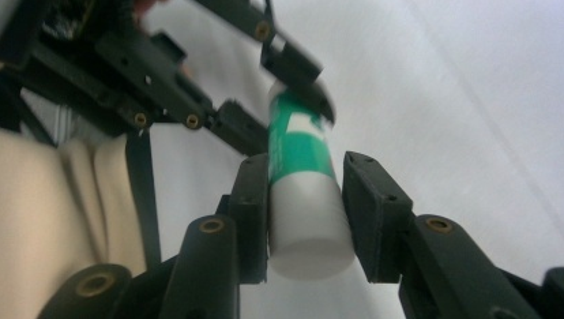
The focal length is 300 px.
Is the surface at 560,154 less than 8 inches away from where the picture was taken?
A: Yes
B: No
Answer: A
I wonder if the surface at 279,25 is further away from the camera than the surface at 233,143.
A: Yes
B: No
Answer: A
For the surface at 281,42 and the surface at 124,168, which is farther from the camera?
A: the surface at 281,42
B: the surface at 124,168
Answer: B
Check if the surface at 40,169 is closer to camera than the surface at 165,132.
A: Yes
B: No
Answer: B
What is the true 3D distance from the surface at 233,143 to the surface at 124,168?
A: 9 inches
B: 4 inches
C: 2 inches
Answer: A
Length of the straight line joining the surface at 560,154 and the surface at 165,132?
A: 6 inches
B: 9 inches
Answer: B
